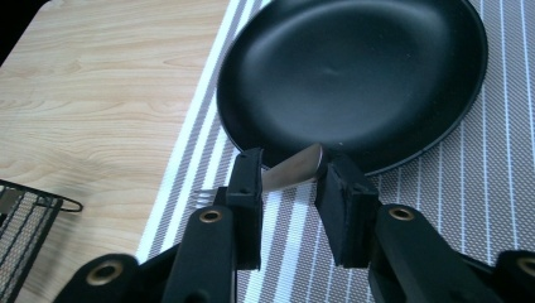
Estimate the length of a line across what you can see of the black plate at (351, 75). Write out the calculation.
True size ~ 20.2 cm
Edge pixels: (218, 87), (480, 87)
Size in pixels = 480 - 218 = 262 px
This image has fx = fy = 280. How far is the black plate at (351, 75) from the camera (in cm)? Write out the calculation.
Depth = focal length * true size / size in pixels = 280 * 20.2 / 262 = 21.6 cm
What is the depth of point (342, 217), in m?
0.079
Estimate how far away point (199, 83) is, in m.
0.310
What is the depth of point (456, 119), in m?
0.174
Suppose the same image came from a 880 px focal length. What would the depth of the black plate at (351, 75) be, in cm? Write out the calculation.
Depth = focal length * true size / size in pixels = 880 * 20.2 / 262 = 67.8 cm
